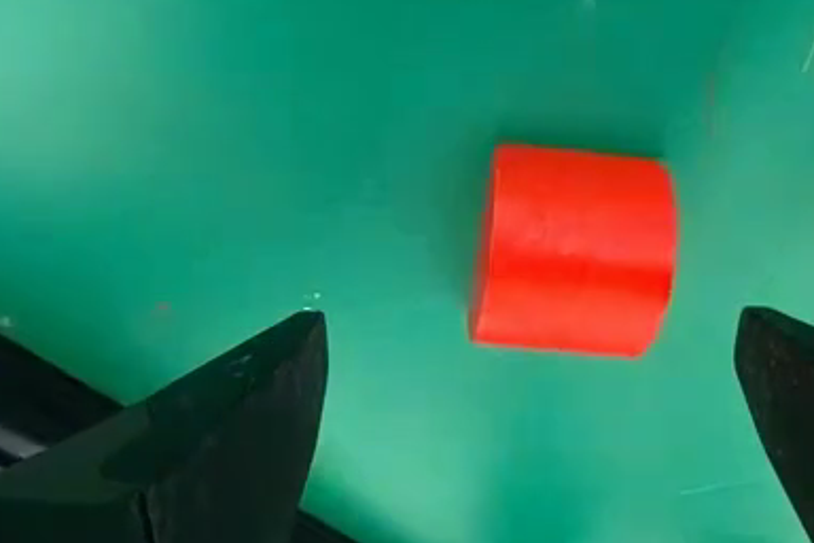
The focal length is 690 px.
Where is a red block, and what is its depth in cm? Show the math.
Pixel: (571, 249)
Endpoints: (567, 351), (588, 150)
Size in pixels = √((588 − 567)² + (351 − 150)²) = 202 px
Real size ≈ 3.3 cm
Depth = focal length × real size ÷ size in pixels = 690 × 3.3 ÷ 202 = 11.3 cm
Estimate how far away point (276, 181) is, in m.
0.118
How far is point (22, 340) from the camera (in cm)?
14.1
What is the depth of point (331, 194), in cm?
12.0
